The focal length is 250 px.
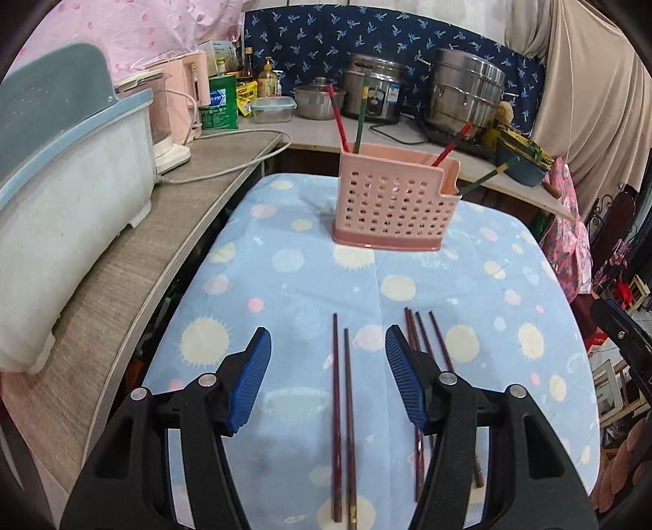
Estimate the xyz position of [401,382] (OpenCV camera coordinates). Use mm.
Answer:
(31, 48, 92)

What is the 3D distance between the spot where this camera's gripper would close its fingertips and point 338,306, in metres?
0.183

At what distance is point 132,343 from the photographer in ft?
0.620

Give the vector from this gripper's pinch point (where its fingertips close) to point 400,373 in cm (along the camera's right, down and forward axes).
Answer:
(3.1, 1.1, -3.5)

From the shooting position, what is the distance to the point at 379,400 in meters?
0.232

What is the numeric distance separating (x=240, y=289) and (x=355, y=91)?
81.3cm

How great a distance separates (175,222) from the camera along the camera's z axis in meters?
0.306

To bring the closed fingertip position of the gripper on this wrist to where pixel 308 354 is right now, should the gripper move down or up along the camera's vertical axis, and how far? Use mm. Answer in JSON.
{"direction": "down", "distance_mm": 65}

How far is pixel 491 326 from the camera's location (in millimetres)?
297

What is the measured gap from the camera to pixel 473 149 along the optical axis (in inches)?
28.30

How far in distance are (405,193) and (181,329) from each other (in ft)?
1.123

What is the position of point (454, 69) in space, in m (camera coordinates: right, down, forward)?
(0.418, -0.640, 0.552)

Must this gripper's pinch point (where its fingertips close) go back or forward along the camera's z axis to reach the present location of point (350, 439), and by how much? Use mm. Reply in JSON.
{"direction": "forward", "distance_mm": 71}

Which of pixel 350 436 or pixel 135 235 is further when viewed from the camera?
pixel 135 235

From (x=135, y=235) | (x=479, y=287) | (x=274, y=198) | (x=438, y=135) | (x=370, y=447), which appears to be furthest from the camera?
(x=438, y=135)

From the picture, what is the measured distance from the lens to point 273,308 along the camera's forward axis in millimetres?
302

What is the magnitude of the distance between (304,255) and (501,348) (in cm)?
32.0

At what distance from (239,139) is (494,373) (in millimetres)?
689

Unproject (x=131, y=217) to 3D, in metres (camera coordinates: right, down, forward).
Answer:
(-0.281, -0.067, 0.275)

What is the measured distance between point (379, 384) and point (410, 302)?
124 millimetres

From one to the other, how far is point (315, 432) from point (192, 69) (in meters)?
0.729

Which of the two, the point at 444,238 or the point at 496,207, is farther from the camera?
the point at 496,207

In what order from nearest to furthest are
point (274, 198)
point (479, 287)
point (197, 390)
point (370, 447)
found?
point (197, 390)
point (370, 447)
point (479, 287)
point (274, 198)

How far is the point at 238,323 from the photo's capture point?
0.283 m

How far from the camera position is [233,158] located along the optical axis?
1.495ft

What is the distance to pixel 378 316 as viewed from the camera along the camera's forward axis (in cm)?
30.4

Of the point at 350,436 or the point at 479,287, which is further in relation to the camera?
the point at 479,287
